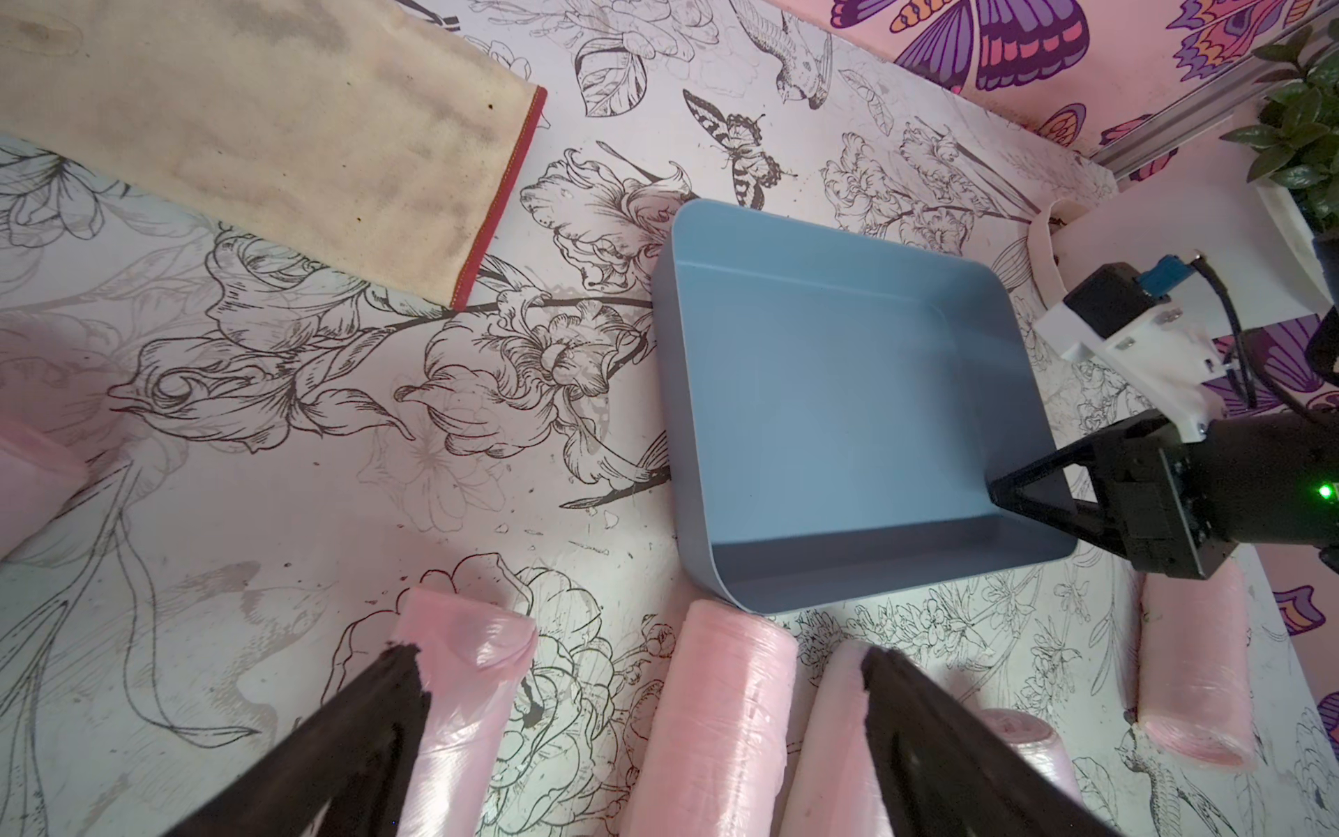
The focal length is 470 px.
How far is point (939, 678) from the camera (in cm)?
26.6
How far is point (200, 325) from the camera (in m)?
0.173
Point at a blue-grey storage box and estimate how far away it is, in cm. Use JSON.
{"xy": [848, 388], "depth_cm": 29.2}
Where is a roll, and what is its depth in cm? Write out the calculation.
Position in the image: (713, 765)
Endpoints: (655, 715), (786, 754)
Apparent size = sqrt((786 - 655)^2 + (754 - 715)^2) = 137 px
Physical size: about 4.9 cm
Depth = focal length * physical size / apparent size = 470 * 4.9 / 137 = 16.8 cm
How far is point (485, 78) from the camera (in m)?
0.231
